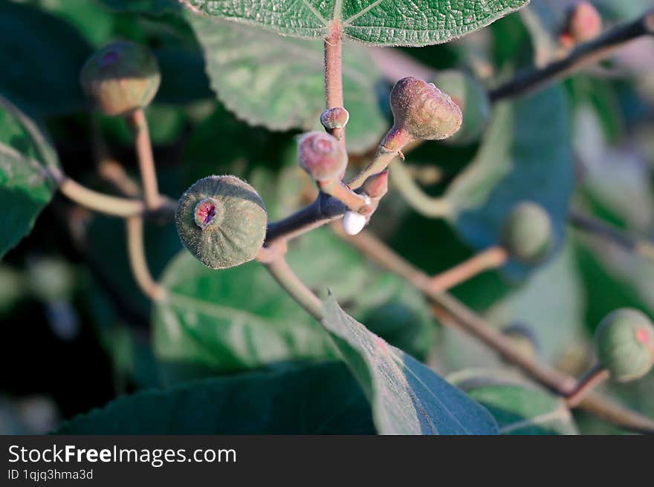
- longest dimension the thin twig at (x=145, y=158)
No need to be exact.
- 3 cm
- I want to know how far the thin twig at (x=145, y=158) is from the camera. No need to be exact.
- 40 cm
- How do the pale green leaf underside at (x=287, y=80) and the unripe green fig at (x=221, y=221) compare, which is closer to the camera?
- the unripe green fig
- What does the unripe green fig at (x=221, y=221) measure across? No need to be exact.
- 3 cm
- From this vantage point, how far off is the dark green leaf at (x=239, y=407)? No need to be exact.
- 39 cm
